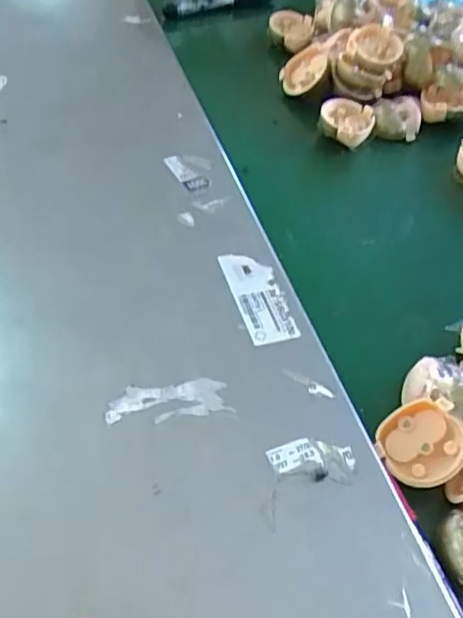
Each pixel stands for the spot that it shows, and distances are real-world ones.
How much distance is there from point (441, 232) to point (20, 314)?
13.21 inches

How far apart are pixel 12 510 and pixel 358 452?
18.3 cm

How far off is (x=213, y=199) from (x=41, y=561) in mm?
280

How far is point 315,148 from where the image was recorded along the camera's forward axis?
557mm

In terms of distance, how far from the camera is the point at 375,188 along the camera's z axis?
0.513 m

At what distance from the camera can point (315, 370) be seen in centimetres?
35.3

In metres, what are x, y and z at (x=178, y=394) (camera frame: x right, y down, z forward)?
(-0.030, 0.049, 0.337)

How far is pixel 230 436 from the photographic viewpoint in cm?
32.0

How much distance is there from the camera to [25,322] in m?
0.374

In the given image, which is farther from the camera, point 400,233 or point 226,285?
point 400,233

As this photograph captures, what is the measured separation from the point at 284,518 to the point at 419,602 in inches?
2.86

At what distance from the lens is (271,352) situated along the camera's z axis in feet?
1.191

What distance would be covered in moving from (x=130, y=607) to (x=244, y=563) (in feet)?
0.188

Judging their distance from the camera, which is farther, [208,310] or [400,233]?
[400,233]

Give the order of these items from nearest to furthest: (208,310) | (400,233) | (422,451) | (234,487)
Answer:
(234,487) → (422,451) → (208,310) → (400,233)

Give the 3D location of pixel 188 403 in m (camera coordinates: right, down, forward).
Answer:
(-0.025, 0.054, 0.333)

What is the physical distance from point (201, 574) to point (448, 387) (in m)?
0.186

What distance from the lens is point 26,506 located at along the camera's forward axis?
0.954 ft

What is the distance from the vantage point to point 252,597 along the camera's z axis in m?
0.271

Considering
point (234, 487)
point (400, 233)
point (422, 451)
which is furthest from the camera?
point (400, 233)

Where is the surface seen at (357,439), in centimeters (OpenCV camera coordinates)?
(6.9, 7.2, 32.3)

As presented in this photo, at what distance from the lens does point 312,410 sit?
337 millimetres

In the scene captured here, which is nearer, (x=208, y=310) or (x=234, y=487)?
(x=234, y=487)
